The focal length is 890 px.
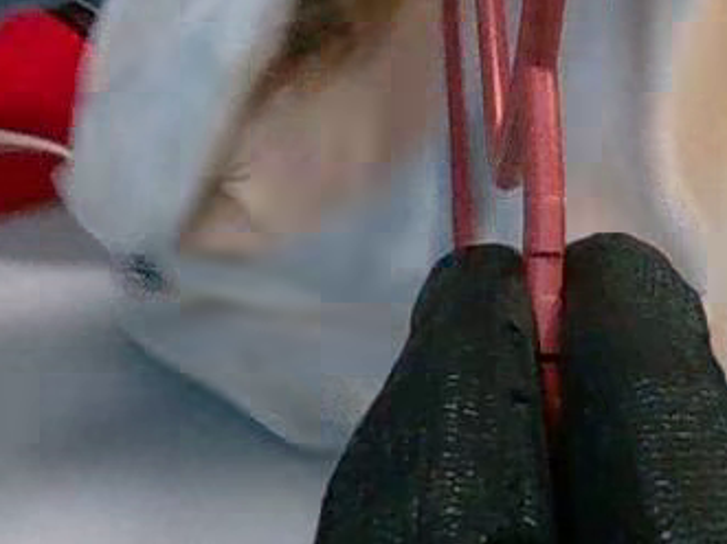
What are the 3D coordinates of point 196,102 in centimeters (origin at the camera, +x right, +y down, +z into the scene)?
(-3.8, -3.9, 20.6)

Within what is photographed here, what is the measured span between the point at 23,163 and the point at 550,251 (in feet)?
0.841

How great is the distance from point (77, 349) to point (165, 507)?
2.59 inches

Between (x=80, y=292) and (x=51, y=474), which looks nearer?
(x=51, y=474)

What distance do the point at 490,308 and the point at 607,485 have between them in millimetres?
19

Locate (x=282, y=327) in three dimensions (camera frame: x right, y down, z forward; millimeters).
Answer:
(-20, 14, 236)

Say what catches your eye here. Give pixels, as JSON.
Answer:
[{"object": "open shirt", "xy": [200, 44]}, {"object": "red wire", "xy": [547, 110]}]

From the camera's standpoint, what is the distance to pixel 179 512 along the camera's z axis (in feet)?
0.792

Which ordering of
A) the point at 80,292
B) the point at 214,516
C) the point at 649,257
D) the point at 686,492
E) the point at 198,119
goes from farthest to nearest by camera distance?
the point at 80,292 > the point at 214,516 > the point at 198,119 > the point at 649,257 > the point at 686,492

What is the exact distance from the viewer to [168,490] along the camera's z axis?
0.809ft

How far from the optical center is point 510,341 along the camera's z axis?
7.3cm

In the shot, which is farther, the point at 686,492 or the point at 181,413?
the point at 181,413

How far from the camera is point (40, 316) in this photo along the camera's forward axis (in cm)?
29.3

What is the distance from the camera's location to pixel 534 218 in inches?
3.69

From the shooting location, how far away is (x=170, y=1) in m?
0.206

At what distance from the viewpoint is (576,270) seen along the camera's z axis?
0.086 m

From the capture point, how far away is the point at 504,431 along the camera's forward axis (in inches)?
2.52
